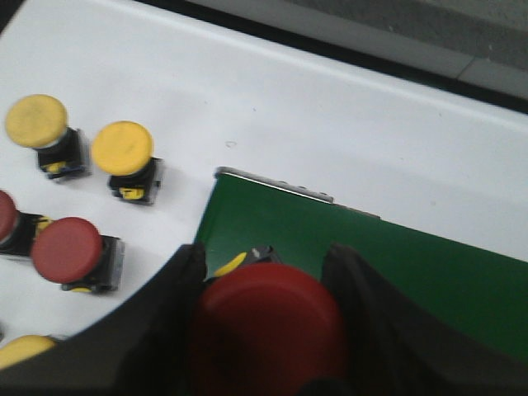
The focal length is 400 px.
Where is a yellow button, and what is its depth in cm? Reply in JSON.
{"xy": [37, 119], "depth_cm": 26.0}
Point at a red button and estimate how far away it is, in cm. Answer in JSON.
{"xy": [67, 249], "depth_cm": 23.3}
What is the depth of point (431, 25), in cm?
31.8
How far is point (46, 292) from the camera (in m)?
0.29
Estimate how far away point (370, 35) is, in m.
0.36
